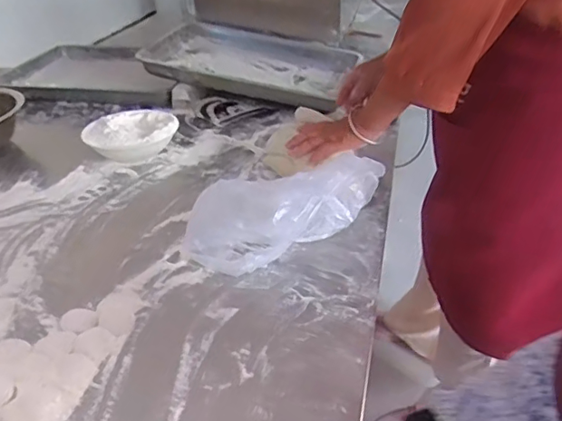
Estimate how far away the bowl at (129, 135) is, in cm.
96.7
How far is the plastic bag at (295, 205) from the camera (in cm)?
72.1
